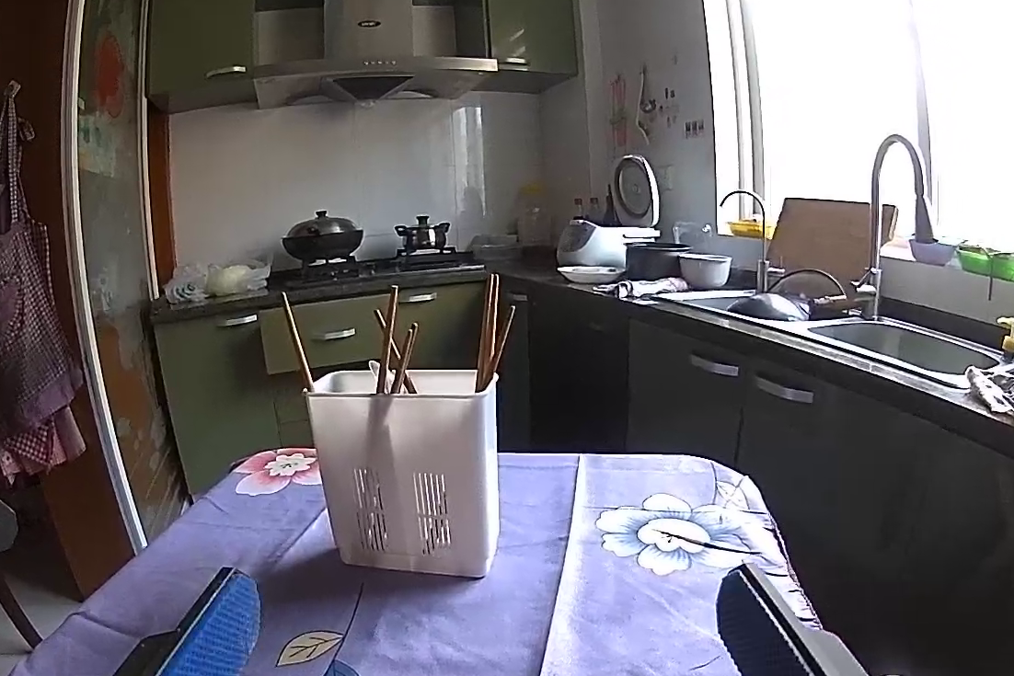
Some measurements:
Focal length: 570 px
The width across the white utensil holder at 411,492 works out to 14.1 cm.
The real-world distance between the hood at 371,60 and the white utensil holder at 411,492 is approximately 196.4 cm.
